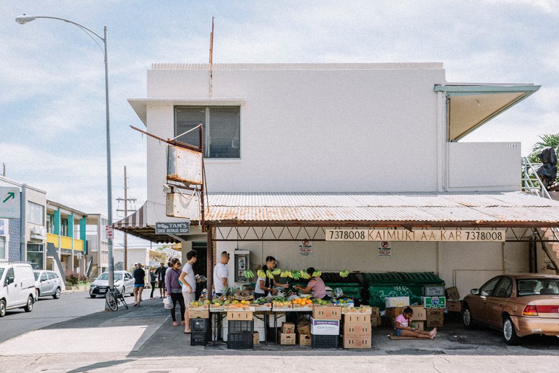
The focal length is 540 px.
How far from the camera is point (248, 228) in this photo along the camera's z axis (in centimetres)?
1580

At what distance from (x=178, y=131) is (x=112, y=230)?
448cm

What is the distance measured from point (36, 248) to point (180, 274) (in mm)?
29024

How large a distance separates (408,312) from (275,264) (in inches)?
164

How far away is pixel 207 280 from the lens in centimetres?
1184

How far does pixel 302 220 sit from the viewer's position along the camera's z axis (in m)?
11.6

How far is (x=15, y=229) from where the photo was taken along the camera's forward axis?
34031 millimetres

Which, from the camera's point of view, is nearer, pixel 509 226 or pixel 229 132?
pixel 509 226

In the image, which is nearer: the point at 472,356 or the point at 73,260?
the point at 472,356

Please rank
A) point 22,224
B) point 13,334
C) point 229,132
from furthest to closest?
1. point 22,224
2. point 229,132
3. point 13,334

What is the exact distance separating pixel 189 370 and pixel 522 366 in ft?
19.1

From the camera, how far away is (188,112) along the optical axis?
53.9ft

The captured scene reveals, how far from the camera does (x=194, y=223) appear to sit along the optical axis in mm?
11641

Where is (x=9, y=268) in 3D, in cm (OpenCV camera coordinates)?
(-972, 295, 1956)

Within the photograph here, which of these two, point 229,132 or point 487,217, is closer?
point 487,217

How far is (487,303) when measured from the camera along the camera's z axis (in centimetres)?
1249

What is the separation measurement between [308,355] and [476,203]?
251 inches

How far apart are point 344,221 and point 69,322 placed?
28.4 feet

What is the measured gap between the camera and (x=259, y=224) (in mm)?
11680

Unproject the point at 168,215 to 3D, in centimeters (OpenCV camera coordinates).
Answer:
(-209, 56, 1026)

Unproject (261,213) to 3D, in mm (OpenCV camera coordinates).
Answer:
(-416, 609, 12359)

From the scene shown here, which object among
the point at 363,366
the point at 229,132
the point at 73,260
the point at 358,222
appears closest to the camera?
the point at 363,366

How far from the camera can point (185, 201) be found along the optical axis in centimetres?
1070
